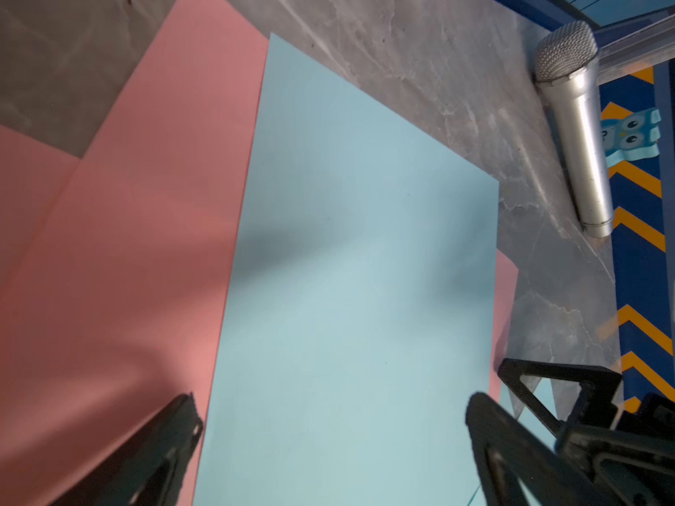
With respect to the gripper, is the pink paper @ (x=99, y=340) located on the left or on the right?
Left
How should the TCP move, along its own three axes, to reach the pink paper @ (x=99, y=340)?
Left: 0.076 metres; up: 0.022 metres; forward: 0.007 metres
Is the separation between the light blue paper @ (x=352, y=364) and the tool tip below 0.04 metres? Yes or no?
No
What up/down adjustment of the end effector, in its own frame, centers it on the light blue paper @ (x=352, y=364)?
Down: 0.030 metres
